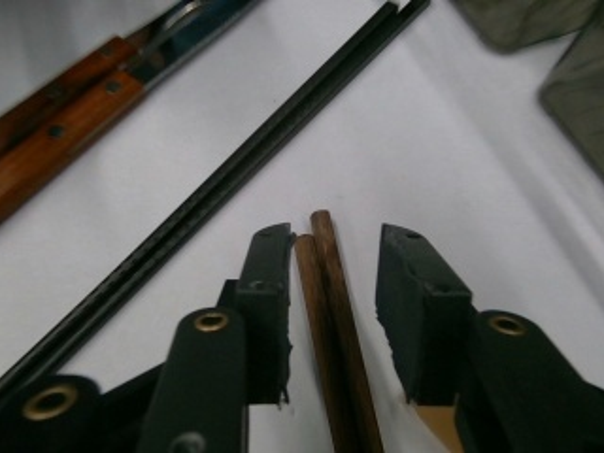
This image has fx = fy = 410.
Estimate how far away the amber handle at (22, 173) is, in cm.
14.0
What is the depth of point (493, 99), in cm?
16.8
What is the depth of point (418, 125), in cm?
16.2
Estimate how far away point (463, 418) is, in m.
0.07
